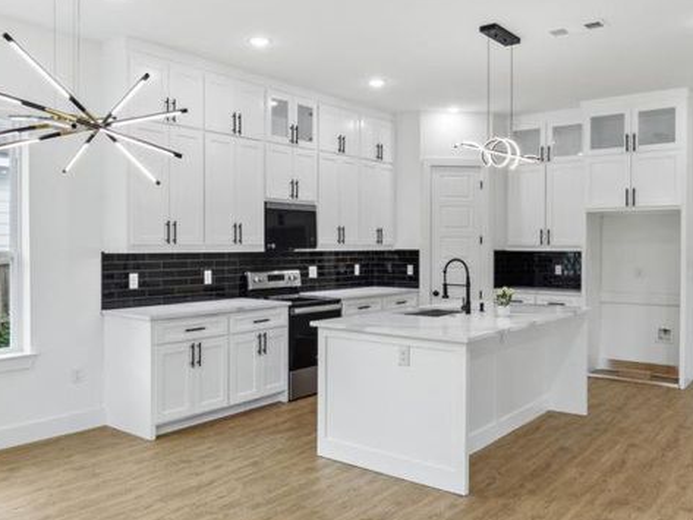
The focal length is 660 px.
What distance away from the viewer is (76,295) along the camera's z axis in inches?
190

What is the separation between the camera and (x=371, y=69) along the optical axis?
19.0 ft

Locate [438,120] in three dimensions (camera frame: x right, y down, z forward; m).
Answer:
(1.04, -1.60, 7.61)

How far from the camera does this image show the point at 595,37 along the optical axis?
491 cm

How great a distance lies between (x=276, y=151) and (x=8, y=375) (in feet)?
9.74

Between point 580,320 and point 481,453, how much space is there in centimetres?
157

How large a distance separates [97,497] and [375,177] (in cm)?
466

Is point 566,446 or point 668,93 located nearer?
point 566,446

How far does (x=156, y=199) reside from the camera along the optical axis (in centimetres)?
503

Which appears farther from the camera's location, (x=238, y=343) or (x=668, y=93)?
(x=668, y=93)

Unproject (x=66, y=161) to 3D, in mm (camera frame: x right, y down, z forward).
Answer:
(-2056, -721, 4737)

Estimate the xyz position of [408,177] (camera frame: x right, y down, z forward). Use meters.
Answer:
(0.69, -0.94, 7.60)

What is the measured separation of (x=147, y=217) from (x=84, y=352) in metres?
1.11

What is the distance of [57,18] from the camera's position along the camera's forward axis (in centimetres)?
438

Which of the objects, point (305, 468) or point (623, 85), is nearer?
point (305, 468)

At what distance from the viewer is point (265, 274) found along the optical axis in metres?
6.36

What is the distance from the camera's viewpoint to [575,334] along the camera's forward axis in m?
5.52

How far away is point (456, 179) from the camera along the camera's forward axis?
299 inches

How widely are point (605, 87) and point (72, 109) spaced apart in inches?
191

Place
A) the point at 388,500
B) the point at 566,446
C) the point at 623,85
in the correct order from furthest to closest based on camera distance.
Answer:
the point at 623,85, the point at 566,446, the point at 388,500

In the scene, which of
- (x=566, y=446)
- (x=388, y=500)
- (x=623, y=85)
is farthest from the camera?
(x=623, y=85)

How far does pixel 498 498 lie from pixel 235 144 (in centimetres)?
352

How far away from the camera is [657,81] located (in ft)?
20.5
